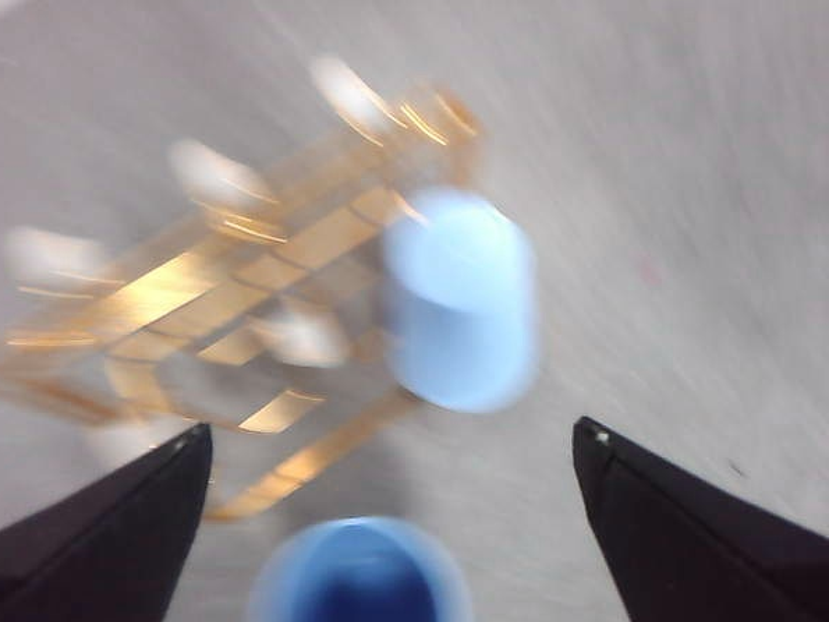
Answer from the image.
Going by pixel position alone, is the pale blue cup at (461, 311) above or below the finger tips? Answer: above
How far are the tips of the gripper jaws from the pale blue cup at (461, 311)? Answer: approx. 15.4 cm
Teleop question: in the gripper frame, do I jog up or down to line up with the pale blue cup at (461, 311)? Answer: down
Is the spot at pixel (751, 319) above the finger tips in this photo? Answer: yes
